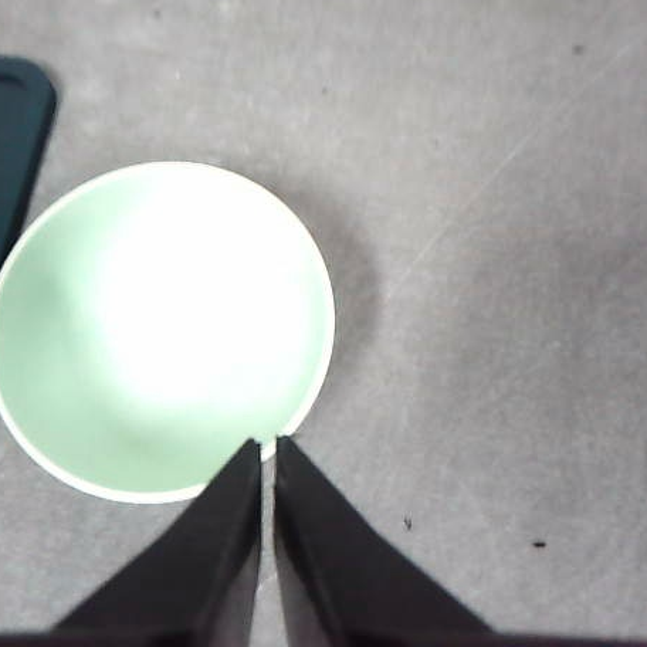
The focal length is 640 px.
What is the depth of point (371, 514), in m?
0.274
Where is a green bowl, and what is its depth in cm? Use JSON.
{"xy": [161, 317], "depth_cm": 30.6}
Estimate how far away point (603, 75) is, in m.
0.329
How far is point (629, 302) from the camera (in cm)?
29.3
